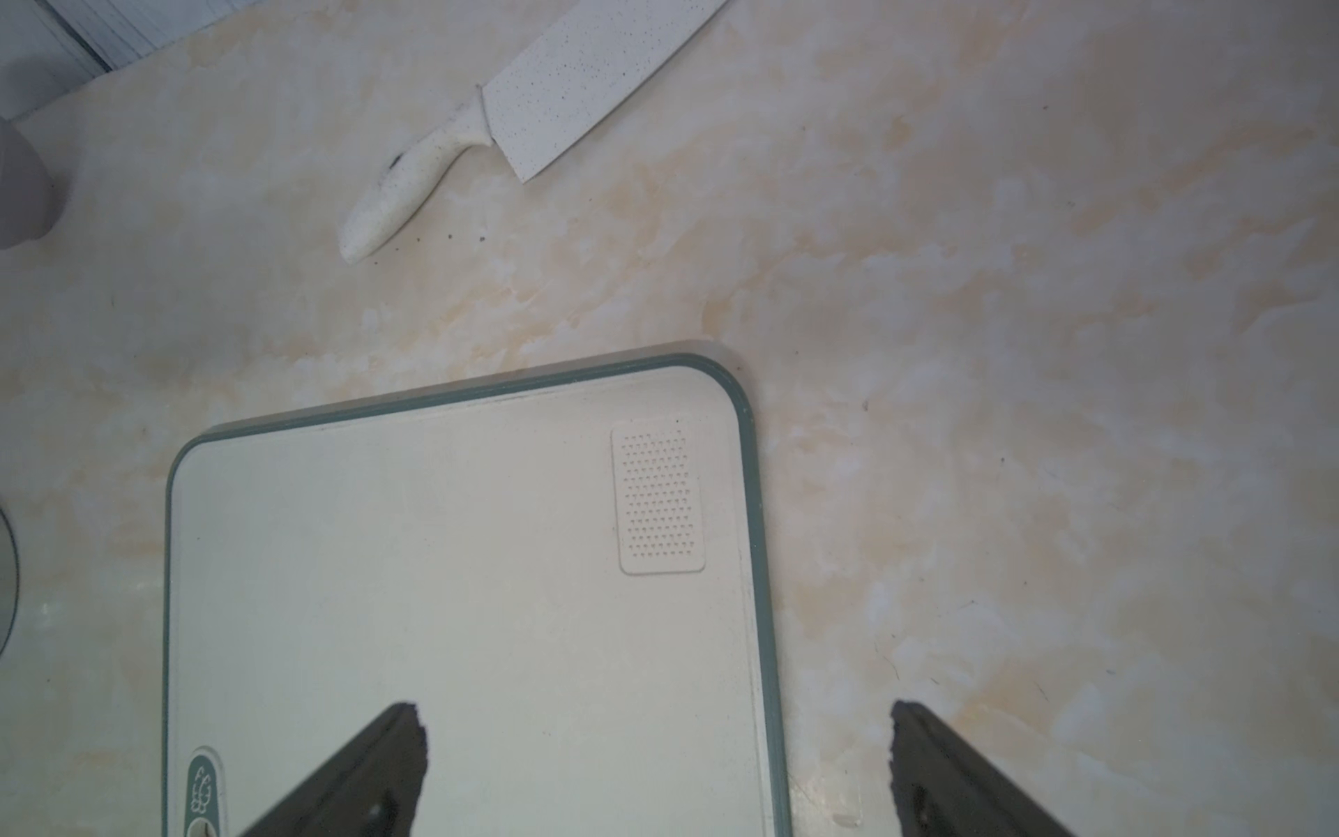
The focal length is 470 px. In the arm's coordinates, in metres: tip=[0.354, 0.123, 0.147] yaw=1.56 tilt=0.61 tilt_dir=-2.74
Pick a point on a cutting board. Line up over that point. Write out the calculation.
Cutting board: pixel (490, 550)
Where the gripper would land: (740, 573)
Error right in the image: about -0.137 m
Error up in the image: about 0.003 m
Image right, in the arm's axes = (cos(yaw), sin(yaw)) = (cos(1.56), sin(1.56)) = (0.011, 1.000)
Image up, in the arm's axes = (-sin(yaw), cos(yaw)) = (-1.000, 0.011)
Move = error right * image right + error up * image up = -0.137 * (0.011, 1.000) + 0.003 * (-1.000, 0.011) = (-0.005, -0.137) m
Goal = tip + move = (0.354, 0.123) + (-0.005, -0.137) = (0.349, -0.014) m
Length of the move = sqrt((-0.005)^2 + (-0.137)^2) = 0.137 m
Lined up already (within 0.02 m)? 0.137 >= 0.02, so no
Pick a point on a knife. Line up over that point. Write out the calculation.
Knife: pixel (611, 42)
Where the gripper would land: (740, 573)
Error right in the image: about -0.072 m
Error up in the image: about 0.270 m
Image right, in the arm's axes = (cos(yaw), sin(yaw)) = (cos(1.56), sin(1.56)) = (0.011, 1.000)
Image up, in the arm's axes = (-sin(yaw), cos(yaw)) = (-1.000, 0.011)
Move = error right * image right + error up * image up = -0.072 * (0.011, 1.000) + 0.270 * (-1.000, 0.011) = (-0.271, -0.069) m
Goal = tip + move = (0.354, 0.123) + (-0.271, -0.069) = (0.083, 0.054) m
Length of the move = sqrt((-0.271)^2 + (-0.069)^2) = 0.280 m
Lined up already (within 0.02 m)? 0.280 >= 0.02, so no
